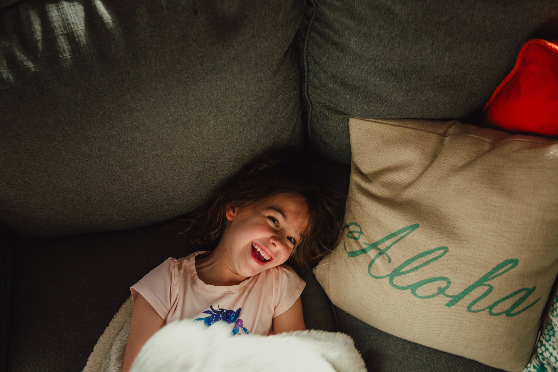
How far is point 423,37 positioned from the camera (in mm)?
721

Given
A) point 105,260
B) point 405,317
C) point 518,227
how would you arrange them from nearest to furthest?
point 518,227 < point 405,317 < point 105,260

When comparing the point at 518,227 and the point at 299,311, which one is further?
the point at 299,311

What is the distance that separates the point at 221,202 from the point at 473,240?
64 cm

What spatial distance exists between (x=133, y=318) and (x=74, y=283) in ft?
0.66

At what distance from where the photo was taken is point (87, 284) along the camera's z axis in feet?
2.85

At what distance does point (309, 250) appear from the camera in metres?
1.02

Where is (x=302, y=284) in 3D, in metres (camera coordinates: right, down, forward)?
(0.07, 0.29, 0.96)

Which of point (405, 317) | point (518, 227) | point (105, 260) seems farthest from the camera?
point (105, 260)

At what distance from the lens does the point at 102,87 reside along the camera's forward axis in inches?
26.0

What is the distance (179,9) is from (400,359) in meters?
0.98

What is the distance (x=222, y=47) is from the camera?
0.70 metres

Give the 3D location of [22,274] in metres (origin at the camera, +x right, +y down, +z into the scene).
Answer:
(-0.69, 0.24, 0.87)

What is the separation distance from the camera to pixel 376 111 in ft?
2.73

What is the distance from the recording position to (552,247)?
656mm

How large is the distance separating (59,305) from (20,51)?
61 cm

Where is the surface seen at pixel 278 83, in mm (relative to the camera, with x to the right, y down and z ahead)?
(-1, -257, 812)

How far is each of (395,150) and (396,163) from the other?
3cm

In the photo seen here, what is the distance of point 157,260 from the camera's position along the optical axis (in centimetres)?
95

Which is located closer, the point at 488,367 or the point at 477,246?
the point at 477,246

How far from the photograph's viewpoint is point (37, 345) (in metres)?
0.78

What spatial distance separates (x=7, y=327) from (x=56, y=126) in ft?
1.71
